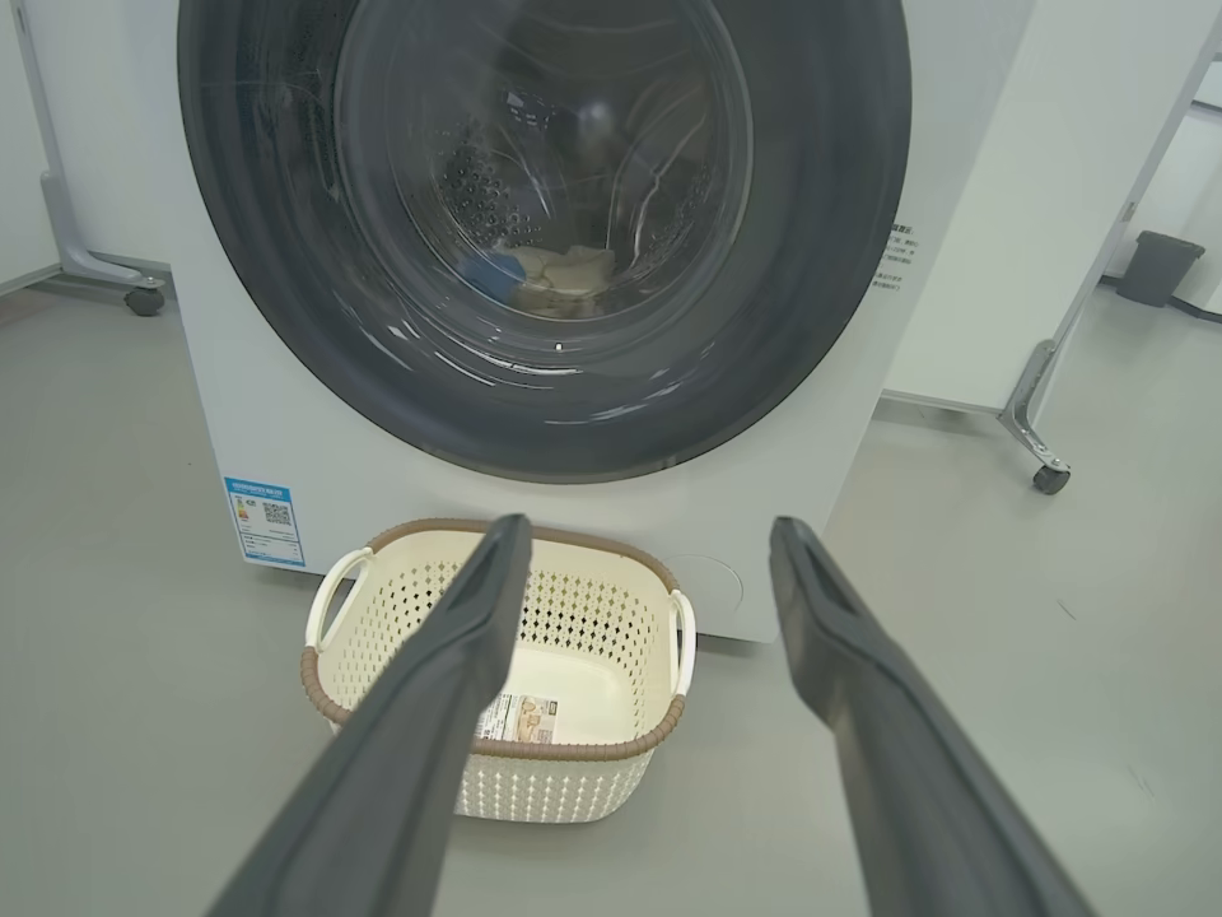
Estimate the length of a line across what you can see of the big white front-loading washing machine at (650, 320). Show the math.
Actual size ~ 60.0 cm
Endpoints: (183, 320), (906, 320)
Apparent size = 906 - 183 = 723 px
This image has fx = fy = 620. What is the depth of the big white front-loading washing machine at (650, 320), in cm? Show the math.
Distance = focal length * actual size / apparent size = 620 * 60.0 / 723 = 51.5 cm
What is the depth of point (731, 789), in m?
0.569
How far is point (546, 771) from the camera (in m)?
0.443
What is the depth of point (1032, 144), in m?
1.022
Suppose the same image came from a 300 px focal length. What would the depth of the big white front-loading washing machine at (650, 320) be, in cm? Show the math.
Distance = focal length * actual size / apparent size = 300 * 60.0 / 723 = 24.9 cm
